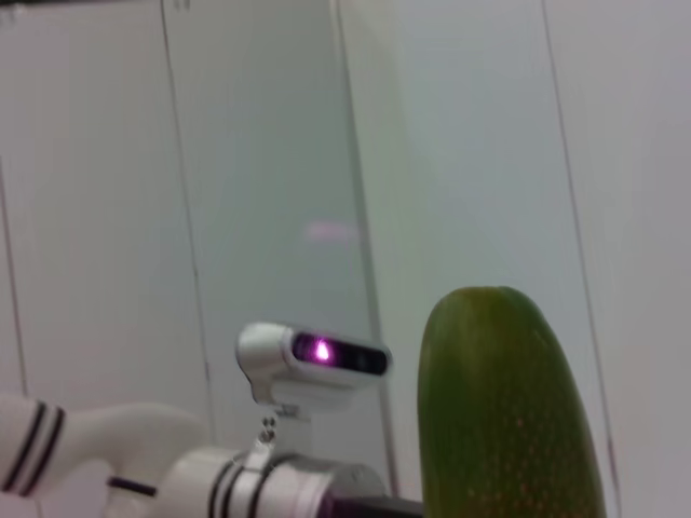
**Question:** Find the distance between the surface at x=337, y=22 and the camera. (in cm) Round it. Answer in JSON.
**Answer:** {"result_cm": 121}

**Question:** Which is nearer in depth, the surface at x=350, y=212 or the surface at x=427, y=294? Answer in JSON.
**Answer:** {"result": "surface at x=427, y=294"}

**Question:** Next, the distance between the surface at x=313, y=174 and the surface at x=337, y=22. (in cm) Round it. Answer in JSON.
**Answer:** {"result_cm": 28}

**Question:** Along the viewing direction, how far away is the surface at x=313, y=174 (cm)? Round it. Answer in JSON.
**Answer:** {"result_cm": 124}

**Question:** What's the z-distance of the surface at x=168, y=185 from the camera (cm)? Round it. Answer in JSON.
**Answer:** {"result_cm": 120}

